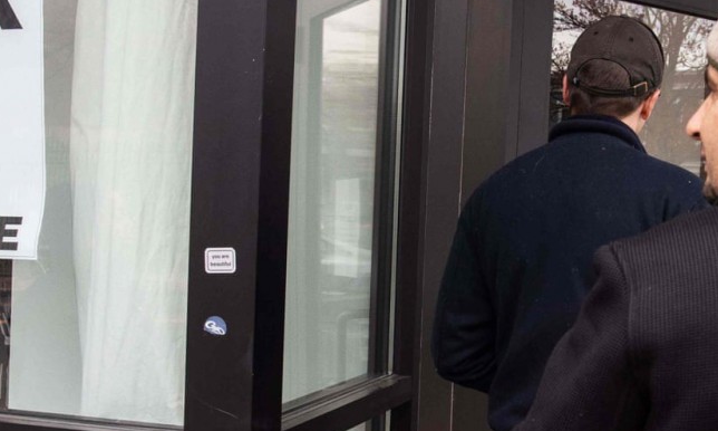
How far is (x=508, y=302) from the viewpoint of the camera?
7.29 ft

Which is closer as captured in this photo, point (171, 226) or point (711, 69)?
point (711, 69)

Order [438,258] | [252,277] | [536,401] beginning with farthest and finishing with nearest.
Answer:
[438,258] > [252,277] > [536,401]

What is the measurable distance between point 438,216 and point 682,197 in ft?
2.71

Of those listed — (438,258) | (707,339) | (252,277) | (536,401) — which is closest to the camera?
(707,339)

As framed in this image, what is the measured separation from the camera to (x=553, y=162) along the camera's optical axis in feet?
7.31

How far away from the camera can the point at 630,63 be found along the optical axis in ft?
7.44

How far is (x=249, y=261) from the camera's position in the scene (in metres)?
1.84

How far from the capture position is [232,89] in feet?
6.12

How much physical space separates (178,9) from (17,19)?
0.34m

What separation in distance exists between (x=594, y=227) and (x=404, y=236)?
0.75 meters

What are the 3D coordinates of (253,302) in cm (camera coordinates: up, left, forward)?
(-16, 19, 184)

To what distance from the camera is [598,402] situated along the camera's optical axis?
3.62 feet

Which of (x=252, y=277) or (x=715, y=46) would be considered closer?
(x=715, y=46)

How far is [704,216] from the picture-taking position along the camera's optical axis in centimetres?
112

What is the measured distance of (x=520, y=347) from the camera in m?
2.17

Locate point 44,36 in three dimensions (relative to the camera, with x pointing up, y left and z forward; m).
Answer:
(0.37, 0.65, 2.12)

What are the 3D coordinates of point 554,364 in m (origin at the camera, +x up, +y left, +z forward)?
(-0.19, -0.25, 1.22)

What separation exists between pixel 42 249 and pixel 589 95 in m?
1.28

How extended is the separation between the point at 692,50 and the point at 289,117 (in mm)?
1990

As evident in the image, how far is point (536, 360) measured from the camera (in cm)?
215

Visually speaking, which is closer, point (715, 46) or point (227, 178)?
point (715, 46)

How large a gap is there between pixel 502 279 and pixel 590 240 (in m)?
0.23
